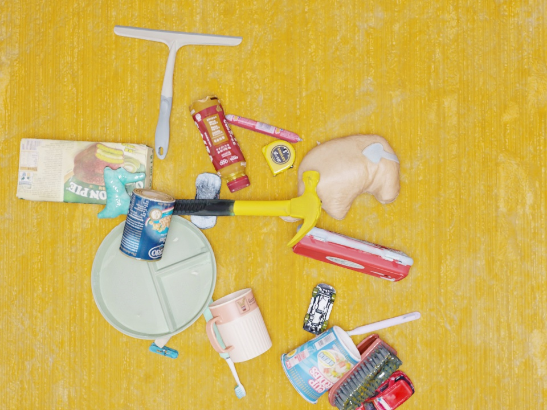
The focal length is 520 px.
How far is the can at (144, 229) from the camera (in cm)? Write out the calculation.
Edges: (154, 190), (137, 259)
True size ≈ 12.3 cm
Size in pixels = √((154 − 137)² + (259 − 190)²) = 71 px
Depth = focal length × true size / size in pixels = 520 × 12.3 / 71 = 90.1 cm
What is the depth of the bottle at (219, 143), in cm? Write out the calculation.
Edges: (200, 99), (240, 189)
True size ≈ 17.8 cm
Size in pixels = √((240 − 200)² + (189 − 99)²) = 98 px
Depth = focal length × true size / size in pixels = 520 × 17.8 / 98 = 94.4 cm
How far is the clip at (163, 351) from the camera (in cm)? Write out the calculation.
Edges: (149, 346), (178, 355)
True size ≈ 5.5 cm
Size in pixels = √((178 − 149)² + (355 − 346)²) = 30 px
Depth = focal length × true size / size in pixels = 520 × 5.5 / 30 = 95.3 cm
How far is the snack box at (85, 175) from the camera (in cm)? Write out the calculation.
Edges: (18, 169), (151, 175)
True size ≈ 24.7 cm
Size in pixels = √((151 − 18)² + (175 − 169)²) = 133 px
Depth = focal length × true size / size in pixels = 520 × 24.7 / 133 = 96.6 cm
